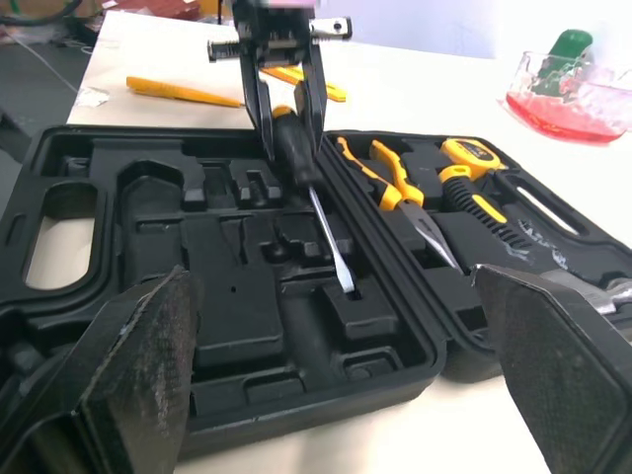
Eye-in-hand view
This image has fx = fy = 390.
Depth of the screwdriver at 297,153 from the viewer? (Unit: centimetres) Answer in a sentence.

From where the picture was taken, the screwdriver at 297,153 is about 26.8 centimetres away.

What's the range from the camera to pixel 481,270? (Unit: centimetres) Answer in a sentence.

The depth of pixel 481,270 is 9.9 centimetres.

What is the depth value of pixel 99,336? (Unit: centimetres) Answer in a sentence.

The image puts pixel 99,336 at a depth of 6.3 centimetres.

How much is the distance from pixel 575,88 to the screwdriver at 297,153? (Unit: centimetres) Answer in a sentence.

The distance separating pixel 575,88 and the screwdriver at 297,153 is roughly 45.6 centimetres.

